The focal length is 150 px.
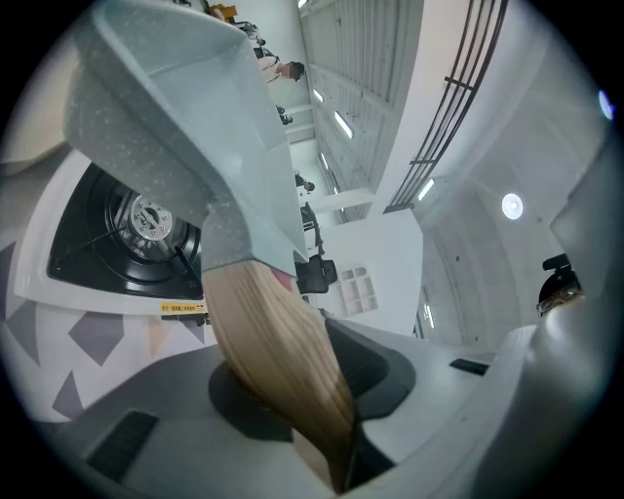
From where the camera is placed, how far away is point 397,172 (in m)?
2.22

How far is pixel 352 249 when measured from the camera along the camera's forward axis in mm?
3310

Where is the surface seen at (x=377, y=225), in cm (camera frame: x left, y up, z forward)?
(-166.4, 58.1, 345.0)

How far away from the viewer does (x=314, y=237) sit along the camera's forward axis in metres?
2.30

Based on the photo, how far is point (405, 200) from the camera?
3.54 meters

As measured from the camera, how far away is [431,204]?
3.87 metres

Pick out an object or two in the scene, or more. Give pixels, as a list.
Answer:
- round burner [146,218]

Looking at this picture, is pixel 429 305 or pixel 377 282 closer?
pixel 377 282

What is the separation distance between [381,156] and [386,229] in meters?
1.80

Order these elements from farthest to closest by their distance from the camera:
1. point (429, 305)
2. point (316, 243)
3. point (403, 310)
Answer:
point (429, 305), point (403, 310), point (316, 243)

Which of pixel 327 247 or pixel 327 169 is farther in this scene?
pixel 327 169

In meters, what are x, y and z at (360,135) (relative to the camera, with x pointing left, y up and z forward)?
(-1.176, 2.722, 2.905)

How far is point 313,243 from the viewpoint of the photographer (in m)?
2.37

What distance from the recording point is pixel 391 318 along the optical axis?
9.132 ft

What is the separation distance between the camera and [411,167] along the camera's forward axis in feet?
7.80

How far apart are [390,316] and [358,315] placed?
0.74 metres

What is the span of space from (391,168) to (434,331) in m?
6.31

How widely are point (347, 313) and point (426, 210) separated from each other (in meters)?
4.20
